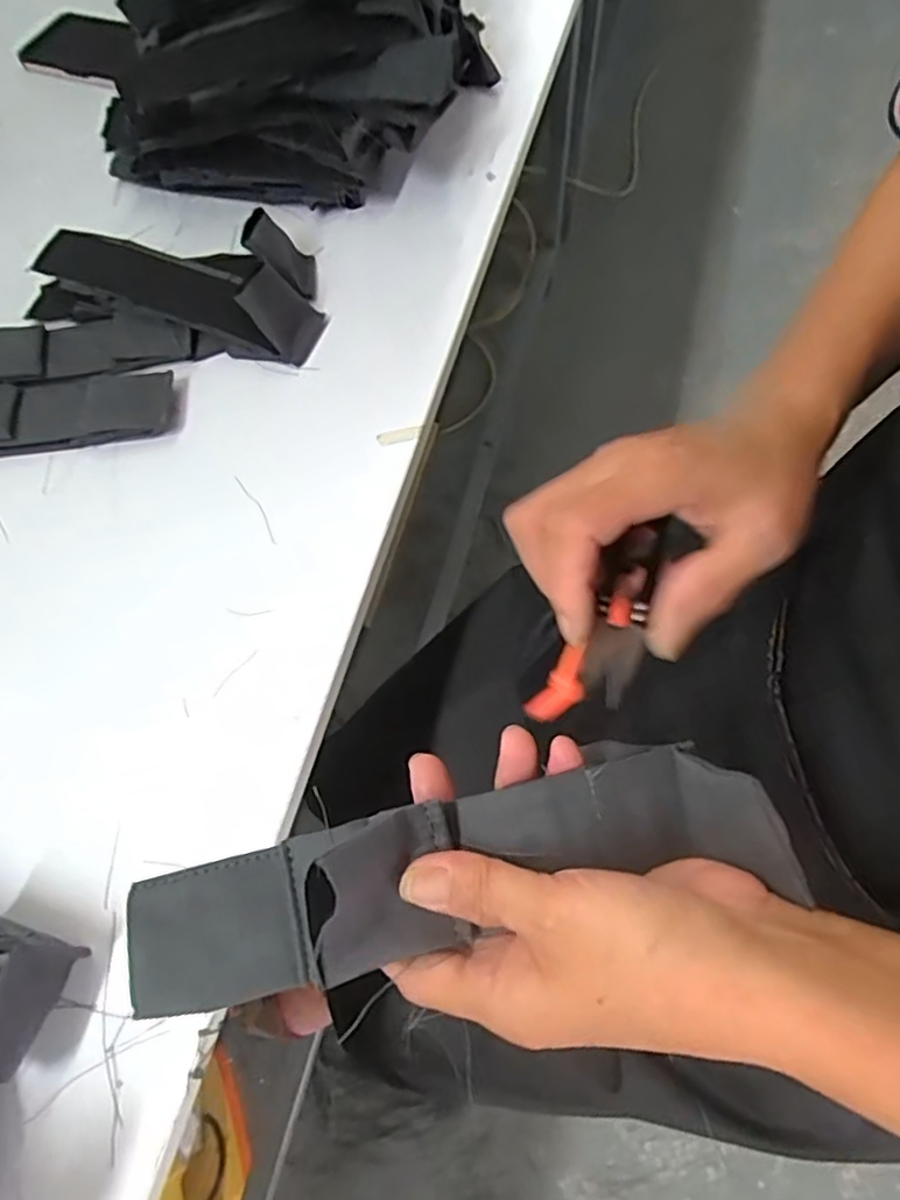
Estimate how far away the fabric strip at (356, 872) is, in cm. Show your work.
Edge pixels: (125, 928), (777, 811)
Real size ~ 20.9 cm
Apparent size = sqrt((777 - 125)**2 + (928 - 811)**2) = 662 px
Focal length ~ 680 px
Depth = focal length * real size / apparent size = 680 * 20.9 / 662 = 21.5 cm
